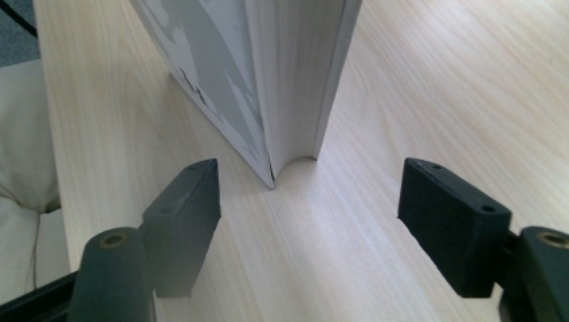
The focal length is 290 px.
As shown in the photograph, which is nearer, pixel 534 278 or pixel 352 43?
pixel 534 278

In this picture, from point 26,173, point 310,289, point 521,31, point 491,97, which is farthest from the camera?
point 26,173

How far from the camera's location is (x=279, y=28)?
0.101m

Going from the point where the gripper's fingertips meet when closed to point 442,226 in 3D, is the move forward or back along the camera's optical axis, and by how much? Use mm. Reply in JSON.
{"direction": "back", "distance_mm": 32}

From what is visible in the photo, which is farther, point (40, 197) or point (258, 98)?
point (40, 197)

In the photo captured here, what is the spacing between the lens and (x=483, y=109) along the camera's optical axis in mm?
247

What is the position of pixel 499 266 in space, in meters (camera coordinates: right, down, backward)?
(0.051, 0.025, -0.069)

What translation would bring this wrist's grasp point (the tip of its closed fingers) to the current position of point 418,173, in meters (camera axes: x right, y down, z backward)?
(0.034, -0.002, 0.020)

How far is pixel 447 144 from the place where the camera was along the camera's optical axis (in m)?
0.234

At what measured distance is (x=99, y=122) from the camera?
0.789 feet

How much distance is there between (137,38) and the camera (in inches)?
10.90

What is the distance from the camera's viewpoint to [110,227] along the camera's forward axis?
20.6cm

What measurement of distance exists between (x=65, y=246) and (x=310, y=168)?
23.8 cm

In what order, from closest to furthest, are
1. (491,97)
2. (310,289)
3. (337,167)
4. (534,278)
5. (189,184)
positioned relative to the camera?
(534,278) → (189,184) → (310,289) → (337,167) → (491,97)

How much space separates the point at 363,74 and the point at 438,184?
0.653ft

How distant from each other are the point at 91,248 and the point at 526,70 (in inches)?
13.59

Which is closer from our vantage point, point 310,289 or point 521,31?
point 310,289

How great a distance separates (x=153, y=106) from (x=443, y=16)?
29.1 centimetres

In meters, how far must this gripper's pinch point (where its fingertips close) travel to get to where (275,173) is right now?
0.097

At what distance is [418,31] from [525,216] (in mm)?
186

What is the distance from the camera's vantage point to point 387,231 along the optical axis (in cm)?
20.7

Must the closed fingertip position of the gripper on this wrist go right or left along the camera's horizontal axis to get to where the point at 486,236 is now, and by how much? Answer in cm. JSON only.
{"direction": "right", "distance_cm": 3.9}

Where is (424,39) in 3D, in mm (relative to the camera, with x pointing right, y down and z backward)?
(135, -116, -277)

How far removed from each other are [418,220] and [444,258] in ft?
0.051

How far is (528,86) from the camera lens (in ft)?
0.840

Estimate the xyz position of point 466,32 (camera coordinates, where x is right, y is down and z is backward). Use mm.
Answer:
(177, -124, -281)

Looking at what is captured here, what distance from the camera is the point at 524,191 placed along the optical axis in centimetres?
21.8
